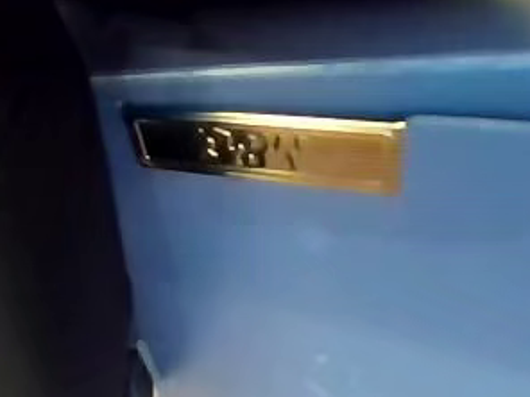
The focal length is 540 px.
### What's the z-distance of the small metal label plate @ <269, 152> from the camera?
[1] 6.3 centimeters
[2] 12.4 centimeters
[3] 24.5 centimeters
1

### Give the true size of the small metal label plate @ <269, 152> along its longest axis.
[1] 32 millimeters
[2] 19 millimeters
1

